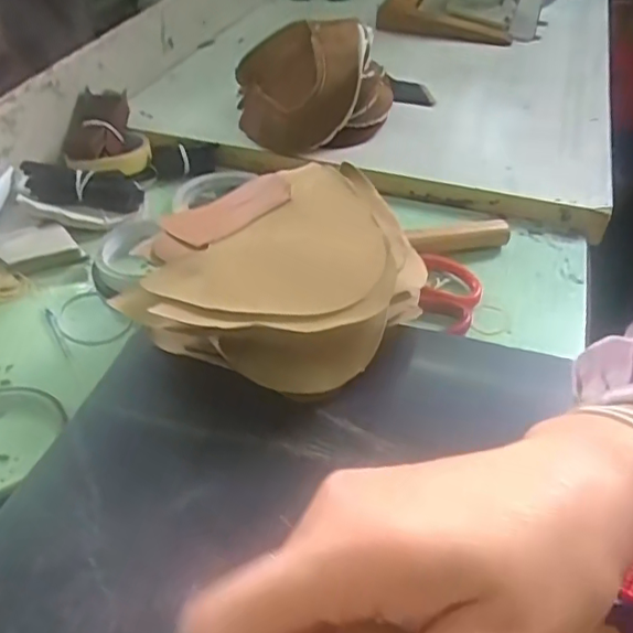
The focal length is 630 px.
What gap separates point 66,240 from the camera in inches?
20.71

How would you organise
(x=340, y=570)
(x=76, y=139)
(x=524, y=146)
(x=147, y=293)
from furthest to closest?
(x=524, y=146)
(x=76, y=139)
(x=147, y=293)
(x=340, y=570)

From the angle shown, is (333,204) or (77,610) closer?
(77,610)

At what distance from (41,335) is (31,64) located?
1.606 metres

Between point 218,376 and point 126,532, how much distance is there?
0.359 ft

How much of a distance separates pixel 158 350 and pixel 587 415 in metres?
0.282

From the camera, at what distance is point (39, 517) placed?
1.099 feet

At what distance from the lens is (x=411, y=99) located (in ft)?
2.314

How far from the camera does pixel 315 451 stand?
368 mm

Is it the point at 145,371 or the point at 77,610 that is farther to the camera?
the point at 145,371

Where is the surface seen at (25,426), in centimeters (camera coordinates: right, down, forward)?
(-18.8, 7.1, 40.5)

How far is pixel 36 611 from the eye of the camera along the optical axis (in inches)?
11.74

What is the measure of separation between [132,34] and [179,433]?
496 mm

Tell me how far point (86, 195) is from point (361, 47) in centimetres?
28.7

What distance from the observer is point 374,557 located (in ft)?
0.500

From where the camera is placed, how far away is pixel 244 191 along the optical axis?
0.474m

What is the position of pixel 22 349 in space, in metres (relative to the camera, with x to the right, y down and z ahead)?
(-0.214, 0.024, 0.457)

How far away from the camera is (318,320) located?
37.4cm

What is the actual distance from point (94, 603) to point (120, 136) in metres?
0.471

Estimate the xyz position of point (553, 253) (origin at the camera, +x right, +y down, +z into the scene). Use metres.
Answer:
(0.209, -0.056, 0.554)

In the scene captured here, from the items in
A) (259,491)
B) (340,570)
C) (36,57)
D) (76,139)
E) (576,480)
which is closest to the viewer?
(340,570)

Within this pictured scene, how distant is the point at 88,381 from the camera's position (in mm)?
429

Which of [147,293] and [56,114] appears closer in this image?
[147,293]
